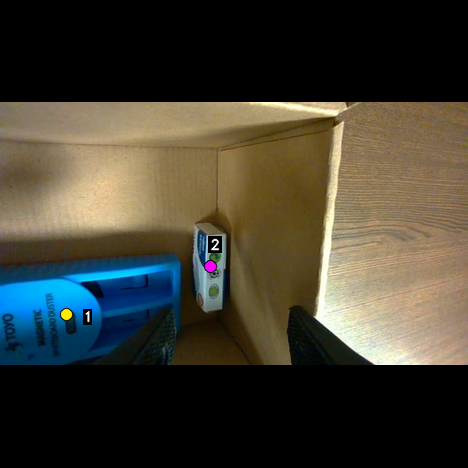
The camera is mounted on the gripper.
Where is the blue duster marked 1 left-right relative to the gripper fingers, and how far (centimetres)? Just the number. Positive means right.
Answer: -8.4
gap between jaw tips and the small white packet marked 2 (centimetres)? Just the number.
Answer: 5.2
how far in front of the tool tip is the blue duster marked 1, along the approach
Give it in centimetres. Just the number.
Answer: 1.8
